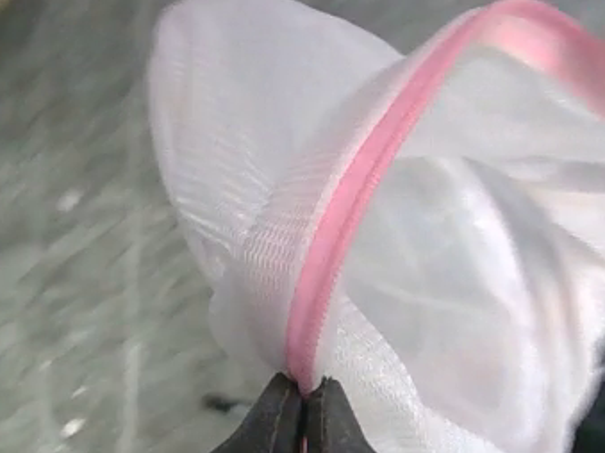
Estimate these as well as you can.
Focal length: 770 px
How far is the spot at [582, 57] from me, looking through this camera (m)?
0.192 m.
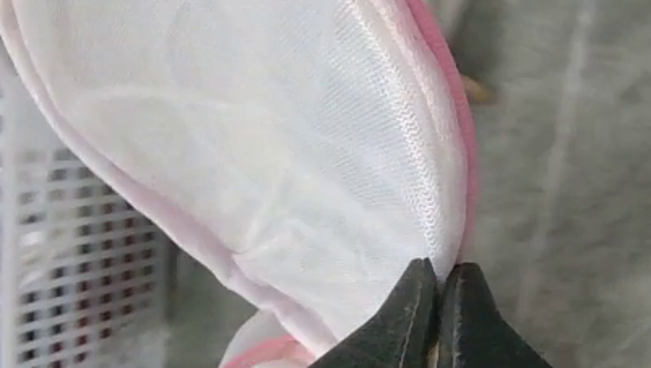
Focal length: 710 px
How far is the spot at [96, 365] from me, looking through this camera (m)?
0.430 m.
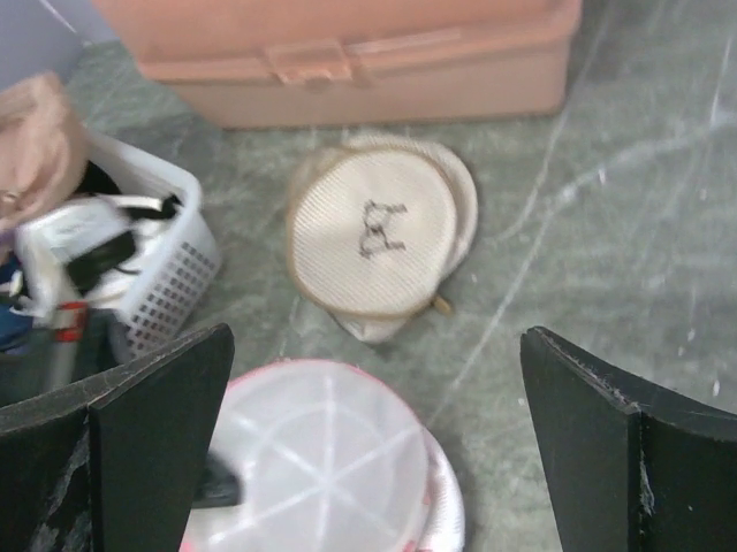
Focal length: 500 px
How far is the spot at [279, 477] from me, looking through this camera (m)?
0.281 m.
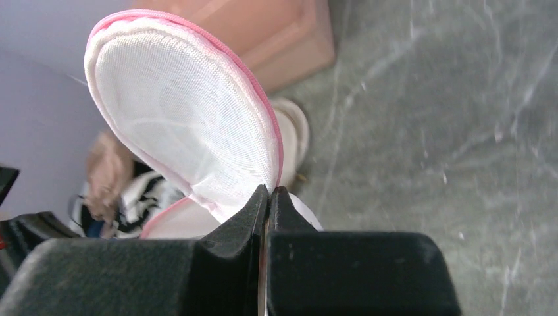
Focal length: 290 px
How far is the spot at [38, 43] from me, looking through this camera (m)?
0.703 m.
